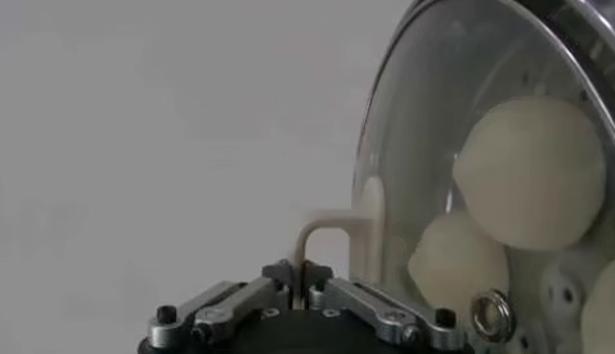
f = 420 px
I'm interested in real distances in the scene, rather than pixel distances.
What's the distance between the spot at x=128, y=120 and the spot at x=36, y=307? around 25.0 cm
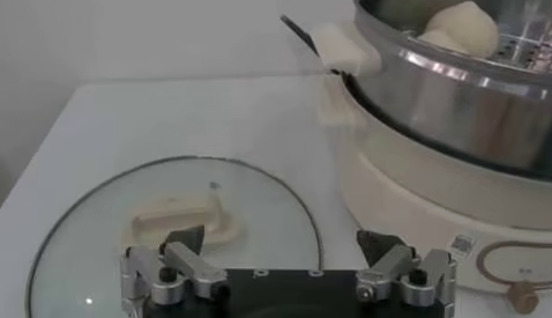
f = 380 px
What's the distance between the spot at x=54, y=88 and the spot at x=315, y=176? around 48.1 cm
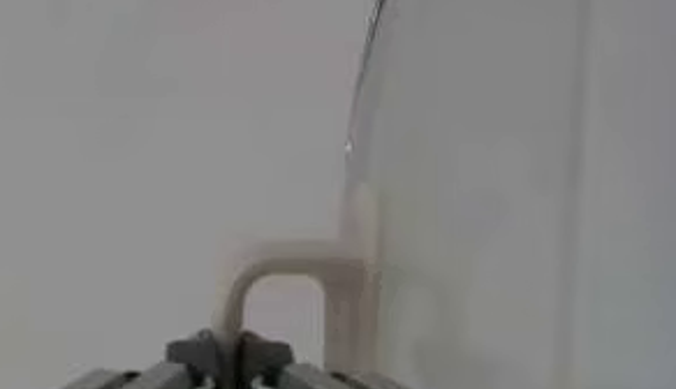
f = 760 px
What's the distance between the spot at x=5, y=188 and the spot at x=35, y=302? around 8.4 cm
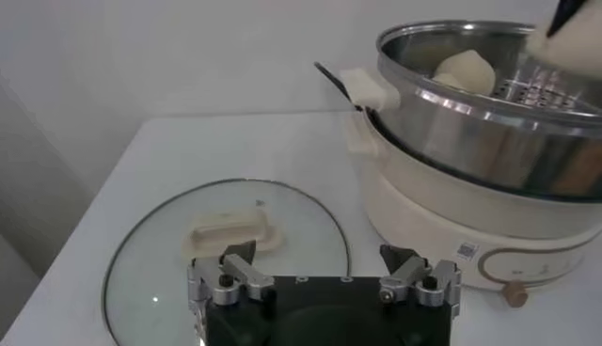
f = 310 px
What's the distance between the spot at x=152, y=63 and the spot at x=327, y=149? around 36.6 cm
